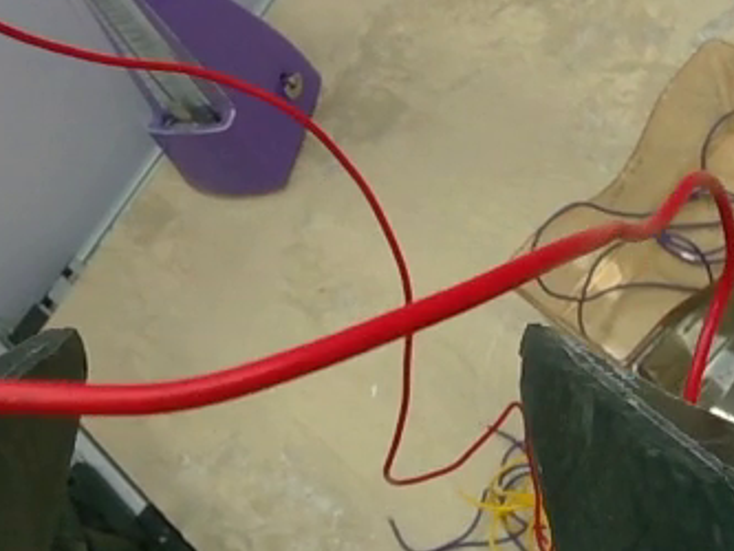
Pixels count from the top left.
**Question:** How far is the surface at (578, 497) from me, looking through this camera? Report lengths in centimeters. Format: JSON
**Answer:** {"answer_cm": 11.8}

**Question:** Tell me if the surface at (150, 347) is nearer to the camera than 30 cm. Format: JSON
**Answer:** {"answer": false}

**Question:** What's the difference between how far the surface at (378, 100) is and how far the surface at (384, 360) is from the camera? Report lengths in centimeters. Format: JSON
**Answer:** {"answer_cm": 8.6}

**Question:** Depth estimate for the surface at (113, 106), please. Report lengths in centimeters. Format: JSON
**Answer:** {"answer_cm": 71.0}

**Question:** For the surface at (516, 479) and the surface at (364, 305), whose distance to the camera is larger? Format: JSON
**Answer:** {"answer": "surface at (364, 305)"}

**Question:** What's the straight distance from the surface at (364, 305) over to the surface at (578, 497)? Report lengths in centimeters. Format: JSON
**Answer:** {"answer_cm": 43.0}

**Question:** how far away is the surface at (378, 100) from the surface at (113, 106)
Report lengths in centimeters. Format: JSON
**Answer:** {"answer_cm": 24.2}

